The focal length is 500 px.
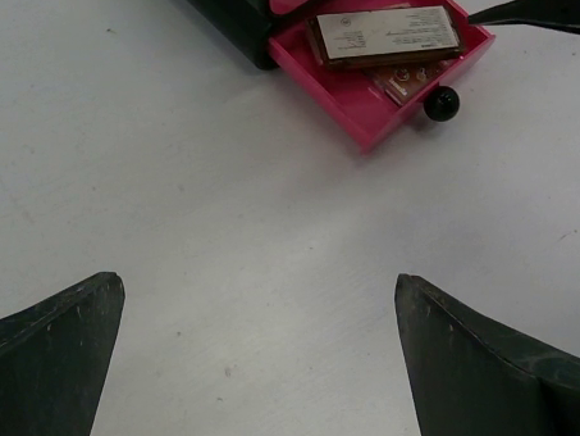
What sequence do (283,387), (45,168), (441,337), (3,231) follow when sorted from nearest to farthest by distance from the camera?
(441,337), (283,387), (3,231), (45,168)

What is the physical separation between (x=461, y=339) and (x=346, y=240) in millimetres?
309

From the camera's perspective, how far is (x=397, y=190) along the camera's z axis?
16.95 inches

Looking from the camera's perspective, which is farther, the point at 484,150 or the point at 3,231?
the point at 484,150

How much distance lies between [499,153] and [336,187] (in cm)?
15.8

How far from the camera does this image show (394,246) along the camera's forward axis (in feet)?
1.342

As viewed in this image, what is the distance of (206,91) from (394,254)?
0.713 ft

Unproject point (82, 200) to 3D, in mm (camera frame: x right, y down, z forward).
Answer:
(-165, -14, 395)

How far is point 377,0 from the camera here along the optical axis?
19.66 inches

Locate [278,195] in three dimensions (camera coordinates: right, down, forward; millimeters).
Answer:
(-10, -18, 416)

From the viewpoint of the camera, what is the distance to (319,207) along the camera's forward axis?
0.416m

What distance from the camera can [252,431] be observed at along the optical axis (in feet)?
1.118

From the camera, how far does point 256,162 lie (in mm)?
427

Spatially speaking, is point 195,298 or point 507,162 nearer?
point 195,298

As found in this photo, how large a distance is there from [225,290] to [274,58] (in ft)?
0.673

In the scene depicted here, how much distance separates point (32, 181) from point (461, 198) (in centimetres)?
35.6

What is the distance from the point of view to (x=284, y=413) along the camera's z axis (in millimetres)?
348

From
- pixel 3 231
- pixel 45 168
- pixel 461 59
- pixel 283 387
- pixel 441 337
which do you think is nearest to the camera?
pixel 441 337

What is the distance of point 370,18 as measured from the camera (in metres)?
0.444

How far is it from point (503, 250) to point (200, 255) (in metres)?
0.248

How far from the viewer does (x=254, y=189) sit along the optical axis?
416 millimetres

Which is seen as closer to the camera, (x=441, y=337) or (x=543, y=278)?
(x=441, y=337)

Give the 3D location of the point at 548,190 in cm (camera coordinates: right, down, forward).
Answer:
(22.8, -2.4, 44.8)
